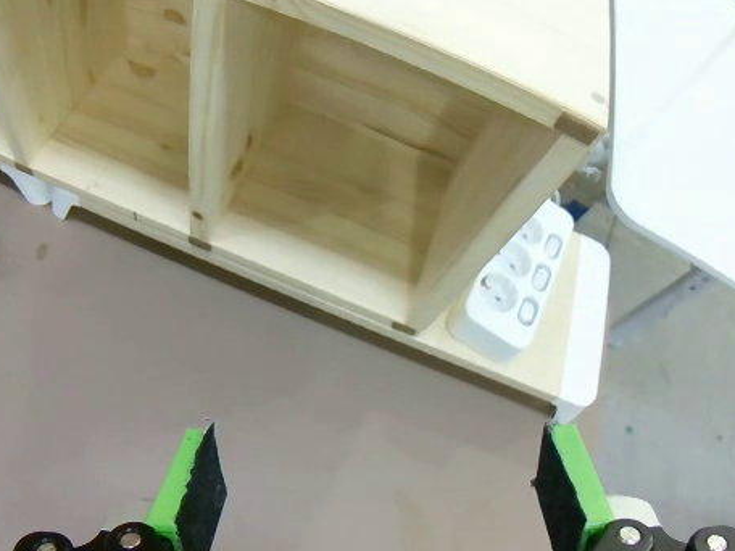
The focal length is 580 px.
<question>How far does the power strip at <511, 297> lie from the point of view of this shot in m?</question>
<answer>roughly 0.506m</answer>
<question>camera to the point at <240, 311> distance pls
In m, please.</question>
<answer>roughly 0.531m</answer>
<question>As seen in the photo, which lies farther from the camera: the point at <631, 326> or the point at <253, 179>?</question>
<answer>the point at <631, 326></answer>
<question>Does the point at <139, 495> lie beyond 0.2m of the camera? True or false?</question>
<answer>true</answer>
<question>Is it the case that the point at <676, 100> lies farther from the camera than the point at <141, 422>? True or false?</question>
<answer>true</answer>
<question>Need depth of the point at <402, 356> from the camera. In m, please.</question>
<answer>roughly 0.551m</answer>
